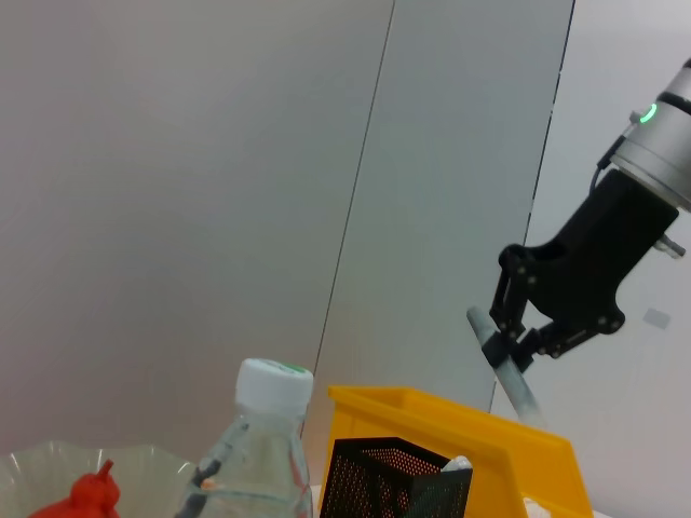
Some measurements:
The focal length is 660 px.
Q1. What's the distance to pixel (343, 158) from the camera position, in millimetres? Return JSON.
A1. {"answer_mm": 669}

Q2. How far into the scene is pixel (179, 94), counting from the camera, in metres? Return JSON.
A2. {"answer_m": 0.519}

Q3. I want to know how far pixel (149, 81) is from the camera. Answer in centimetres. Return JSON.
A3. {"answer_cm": 49.8}

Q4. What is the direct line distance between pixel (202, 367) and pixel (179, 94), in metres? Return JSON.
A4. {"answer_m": 0.231}

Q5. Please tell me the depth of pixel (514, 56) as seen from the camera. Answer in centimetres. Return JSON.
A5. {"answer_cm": 89.0}

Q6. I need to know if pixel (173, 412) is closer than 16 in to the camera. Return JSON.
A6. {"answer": false}

